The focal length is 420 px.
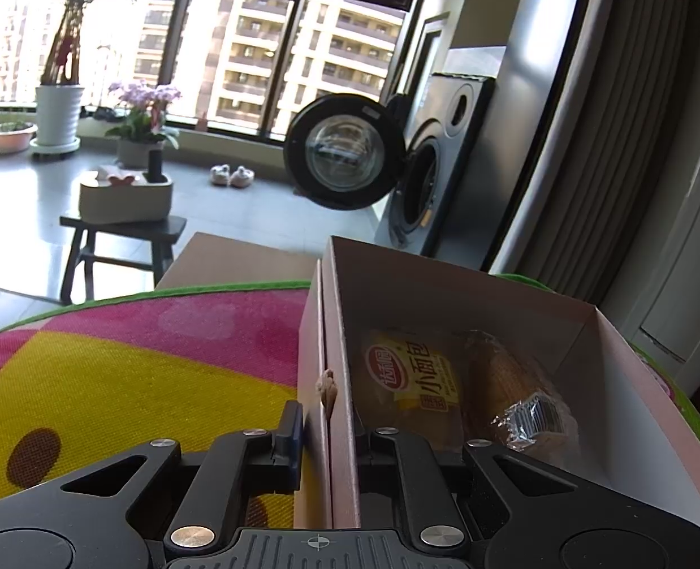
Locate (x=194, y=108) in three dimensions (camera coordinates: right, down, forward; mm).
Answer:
(-970, -1148, 2430)

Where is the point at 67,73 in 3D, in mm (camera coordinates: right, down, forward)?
(-1562, -1247, 1787)

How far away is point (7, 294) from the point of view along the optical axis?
89.2cm

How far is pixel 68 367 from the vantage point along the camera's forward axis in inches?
6.80

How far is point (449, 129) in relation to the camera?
51.32 inches

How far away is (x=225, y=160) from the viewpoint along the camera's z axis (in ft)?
7.914

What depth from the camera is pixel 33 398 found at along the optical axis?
15.0 cm

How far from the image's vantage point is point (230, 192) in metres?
2.047

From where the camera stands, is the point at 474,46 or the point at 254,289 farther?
the point at 474,46

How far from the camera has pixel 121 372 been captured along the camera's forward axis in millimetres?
182

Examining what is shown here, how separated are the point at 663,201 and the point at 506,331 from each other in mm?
739

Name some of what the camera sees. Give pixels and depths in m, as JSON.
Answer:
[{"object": "white box", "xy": [457, 284], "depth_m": 0.241}]

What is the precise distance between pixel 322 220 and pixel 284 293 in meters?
1.771

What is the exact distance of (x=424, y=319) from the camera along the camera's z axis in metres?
0.248

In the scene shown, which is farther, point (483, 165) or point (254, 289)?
point (483, 165)

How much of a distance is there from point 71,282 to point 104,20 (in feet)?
7.459

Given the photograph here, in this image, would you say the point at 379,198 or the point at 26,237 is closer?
the point at 26,237

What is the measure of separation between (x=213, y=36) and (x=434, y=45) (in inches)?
54.75
